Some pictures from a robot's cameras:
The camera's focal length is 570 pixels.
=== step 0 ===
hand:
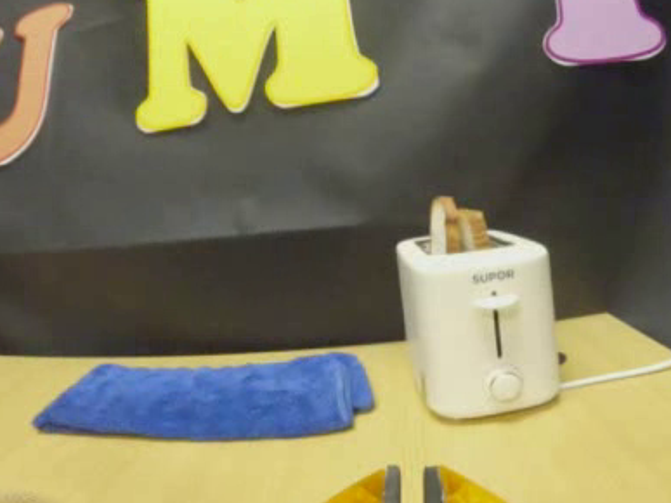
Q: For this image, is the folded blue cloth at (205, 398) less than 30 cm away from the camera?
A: no
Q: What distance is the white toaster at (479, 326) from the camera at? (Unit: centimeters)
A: 46.5
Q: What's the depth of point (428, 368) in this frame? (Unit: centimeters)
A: 49.5
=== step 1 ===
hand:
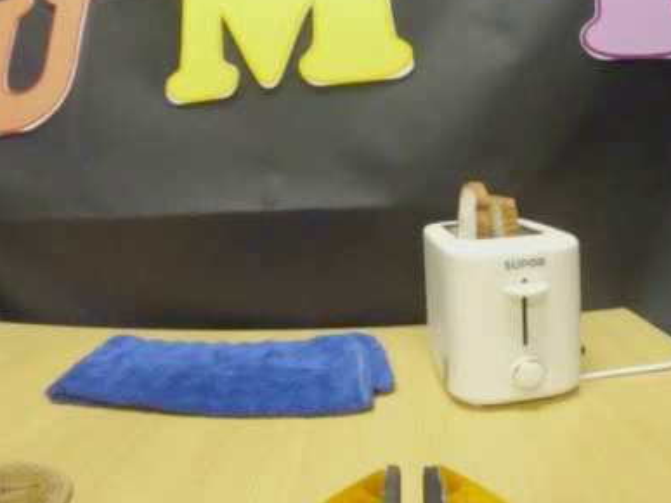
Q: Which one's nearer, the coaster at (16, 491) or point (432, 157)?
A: coaster at (16, 491)
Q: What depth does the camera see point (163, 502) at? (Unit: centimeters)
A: 36.0
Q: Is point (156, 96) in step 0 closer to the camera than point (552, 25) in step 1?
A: no
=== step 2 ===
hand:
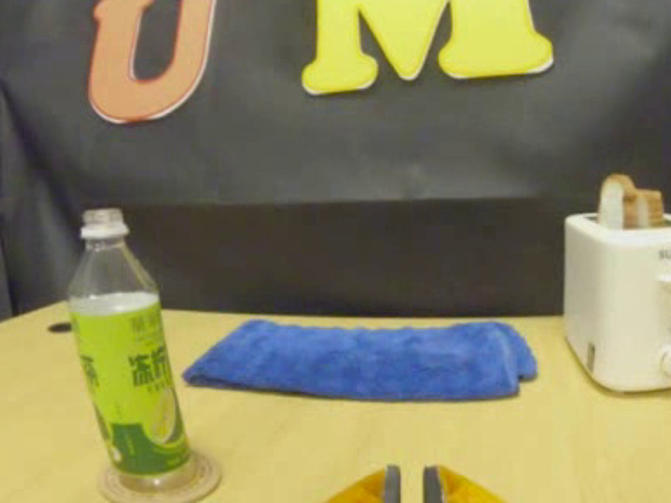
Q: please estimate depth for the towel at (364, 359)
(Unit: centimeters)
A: 61.2
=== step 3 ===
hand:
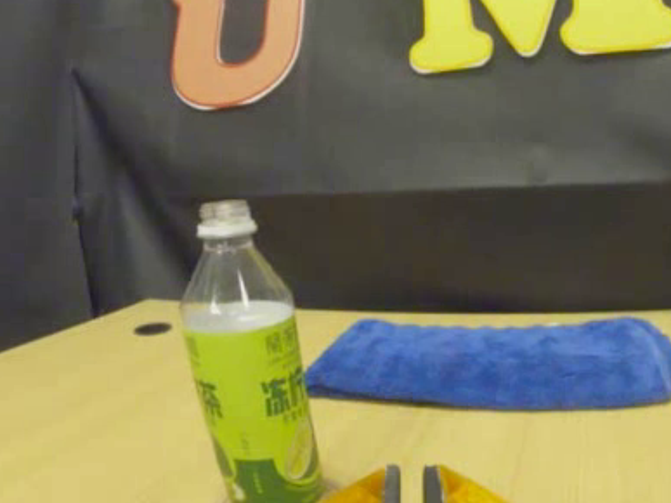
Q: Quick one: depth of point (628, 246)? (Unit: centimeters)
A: 65.7
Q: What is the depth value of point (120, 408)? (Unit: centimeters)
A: 52.3
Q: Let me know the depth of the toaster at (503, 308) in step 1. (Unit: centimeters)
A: 46.5
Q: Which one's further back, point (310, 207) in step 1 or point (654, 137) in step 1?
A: point (310, 207) in step 1
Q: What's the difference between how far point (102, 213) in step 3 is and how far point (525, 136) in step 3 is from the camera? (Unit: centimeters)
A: 40.3
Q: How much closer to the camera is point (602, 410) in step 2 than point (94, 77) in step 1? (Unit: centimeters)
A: 39.0
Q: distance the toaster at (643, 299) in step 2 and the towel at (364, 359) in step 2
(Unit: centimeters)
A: 30.3
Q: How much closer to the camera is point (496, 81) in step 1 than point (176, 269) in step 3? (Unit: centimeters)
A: 42.2
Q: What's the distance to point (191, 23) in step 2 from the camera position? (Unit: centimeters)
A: 91.0
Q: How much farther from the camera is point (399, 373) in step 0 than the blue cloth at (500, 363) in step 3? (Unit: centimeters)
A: 11.2
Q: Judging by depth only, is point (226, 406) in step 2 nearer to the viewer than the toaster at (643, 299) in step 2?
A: no
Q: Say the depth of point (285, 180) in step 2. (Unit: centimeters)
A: 87.0
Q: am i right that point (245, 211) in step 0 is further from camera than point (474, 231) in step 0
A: yes
